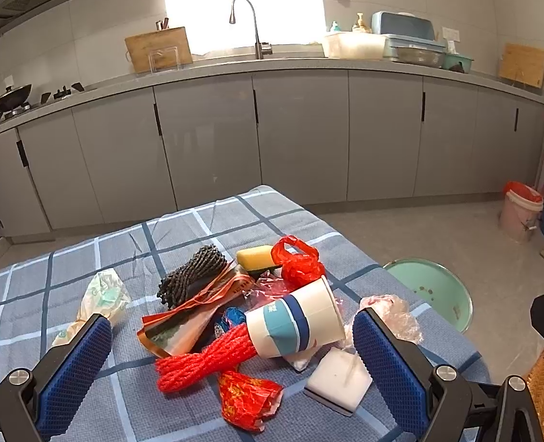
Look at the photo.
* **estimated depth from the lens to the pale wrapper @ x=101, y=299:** 31.3 cm
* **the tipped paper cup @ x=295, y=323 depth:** 25.8 cm
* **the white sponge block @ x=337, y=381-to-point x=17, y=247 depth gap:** 113.7 cm
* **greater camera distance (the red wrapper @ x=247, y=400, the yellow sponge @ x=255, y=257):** the yellow sponge
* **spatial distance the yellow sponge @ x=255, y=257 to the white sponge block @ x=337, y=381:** 19.2 cm
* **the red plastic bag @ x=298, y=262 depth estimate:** 32.1 cm
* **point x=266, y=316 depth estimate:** 27.0 cm
